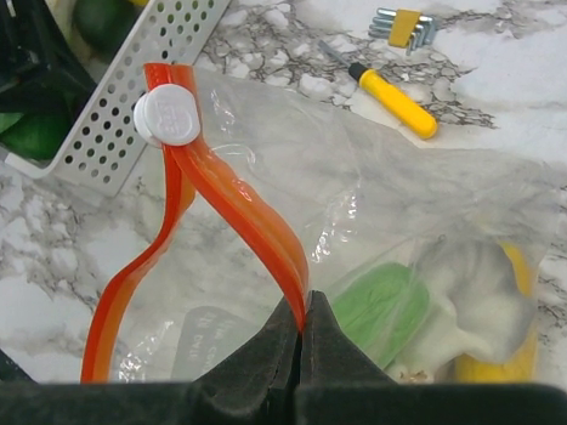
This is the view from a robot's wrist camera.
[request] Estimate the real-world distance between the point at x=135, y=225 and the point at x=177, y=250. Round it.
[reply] 6 cm.
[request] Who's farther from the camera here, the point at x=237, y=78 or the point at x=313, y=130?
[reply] The point at x=237, y=78.
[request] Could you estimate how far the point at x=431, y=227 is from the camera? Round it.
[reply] 35 cm.
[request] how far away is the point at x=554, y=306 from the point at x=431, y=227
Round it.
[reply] 10 cm.
